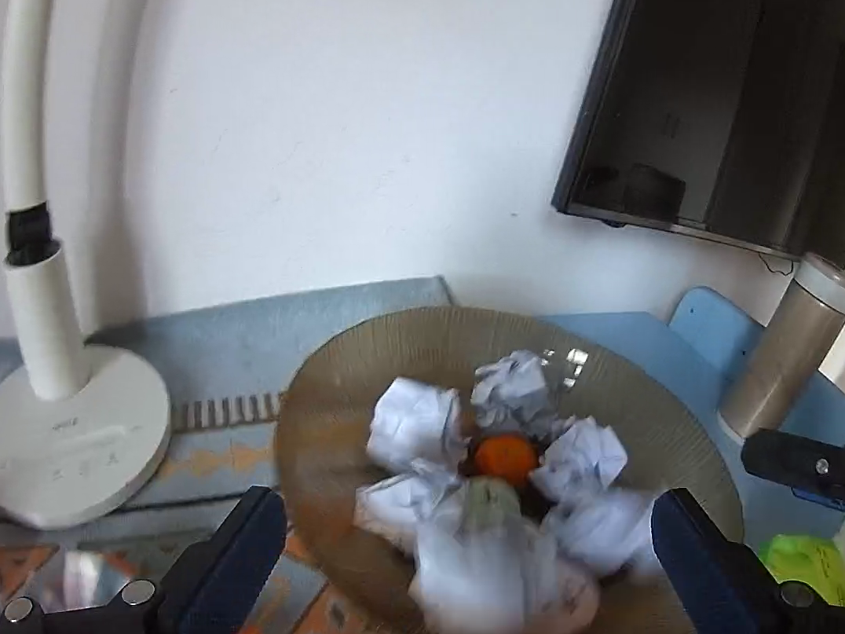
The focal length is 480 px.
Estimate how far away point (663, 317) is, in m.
0.66
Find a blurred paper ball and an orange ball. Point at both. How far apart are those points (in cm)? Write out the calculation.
Blurred paper ball: pixel (486, 580), depth ≈ 18.8 cm
Orange ball: pixel (506, 455), depth ≈ 29.7 cm
Difference across the image ≈ 3.7 cm
Depth difference = 29.7 - 18.8 = 10.9 cm
Straight-line distance = sqrt(difference across the image^2 + depth difference^2) = sqrt(3.7^2 + 10.9^2) = 11.5 cm
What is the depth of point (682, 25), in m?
0.26
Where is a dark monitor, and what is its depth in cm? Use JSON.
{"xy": [745, 70], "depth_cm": 30.8}
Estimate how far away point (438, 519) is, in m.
0.21
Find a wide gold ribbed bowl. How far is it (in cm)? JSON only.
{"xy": [329, 400], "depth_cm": 27.0}
